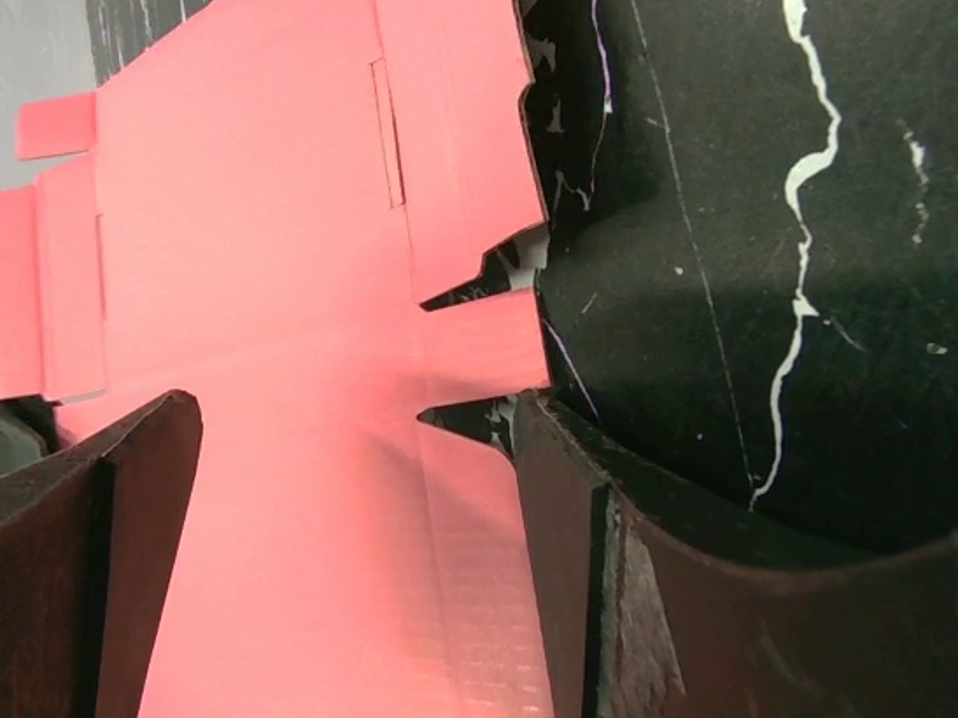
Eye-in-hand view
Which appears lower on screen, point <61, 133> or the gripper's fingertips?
The gripper's fingertips
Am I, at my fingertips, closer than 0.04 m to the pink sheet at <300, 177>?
Nope
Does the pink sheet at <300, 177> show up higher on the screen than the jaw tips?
Yep
